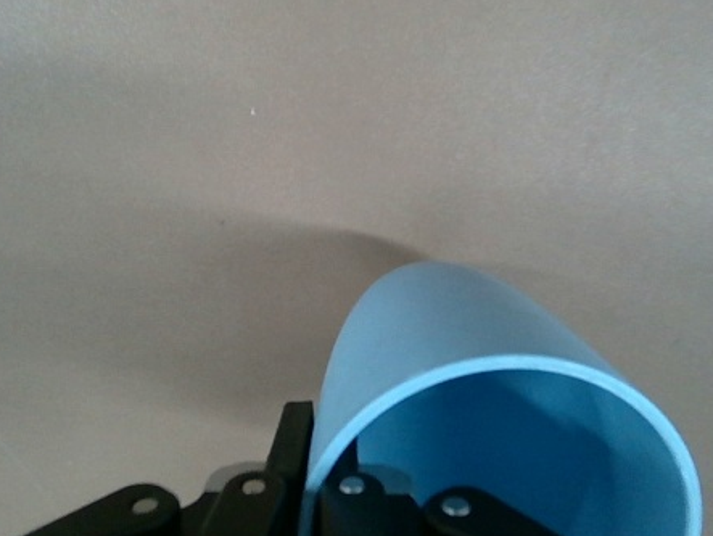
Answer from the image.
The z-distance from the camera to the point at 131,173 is 22 centimeters.
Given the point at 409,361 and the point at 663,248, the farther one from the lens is the point at 663,248.
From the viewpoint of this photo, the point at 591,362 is 12 centimeters away.
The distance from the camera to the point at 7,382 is 24 centimeters.
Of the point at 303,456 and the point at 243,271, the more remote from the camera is the point at 243,271.
